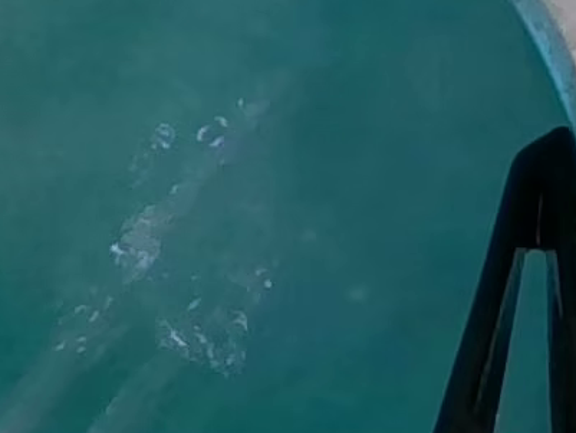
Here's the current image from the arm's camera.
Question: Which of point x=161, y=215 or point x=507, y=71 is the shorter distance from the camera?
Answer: Point x=507, y=71.

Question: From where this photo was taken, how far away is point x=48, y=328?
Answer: 0.17 metres.

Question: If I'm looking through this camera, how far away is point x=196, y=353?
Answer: 0.17 metres.

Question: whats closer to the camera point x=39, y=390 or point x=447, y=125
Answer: Point x=447, y=125.

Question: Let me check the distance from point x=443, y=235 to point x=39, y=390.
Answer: 0.07 metres.

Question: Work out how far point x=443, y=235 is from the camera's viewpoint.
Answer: 0.15 metres.

